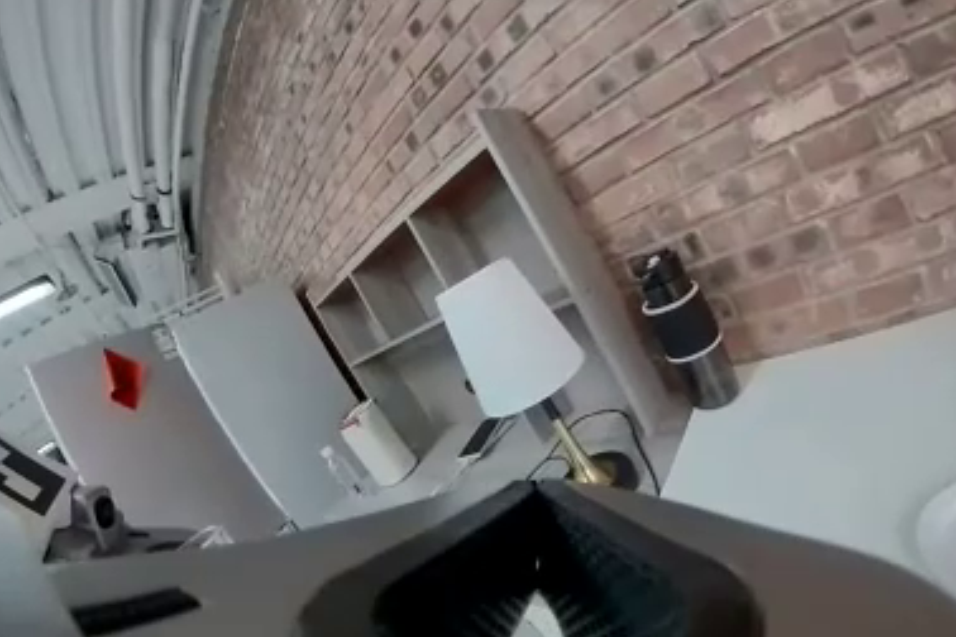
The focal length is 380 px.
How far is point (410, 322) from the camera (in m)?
0.972
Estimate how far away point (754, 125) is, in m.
0.464
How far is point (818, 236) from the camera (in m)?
0.475
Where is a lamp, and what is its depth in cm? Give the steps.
Pixel: (517, 352)
Edge pixels: (483, 411), (580, 367)
Size in pixels = sqrt((580 - 483)^2 + (411 - 367)^2) = 107 px
Physical size: about 13.6 cm
Depth = focal length * physical size / size in pixels = 380 * 13.6 / 107 = 48.3 cm
